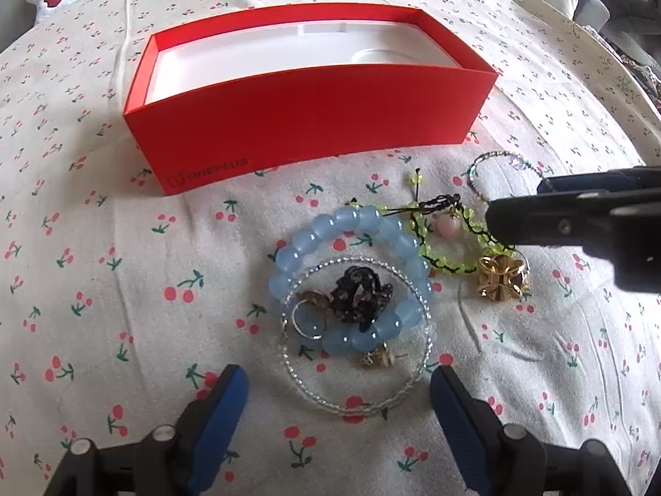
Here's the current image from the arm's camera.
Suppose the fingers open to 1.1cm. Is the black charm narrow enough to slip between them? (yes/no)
no

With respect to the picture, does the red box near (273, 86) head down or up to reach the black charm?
down

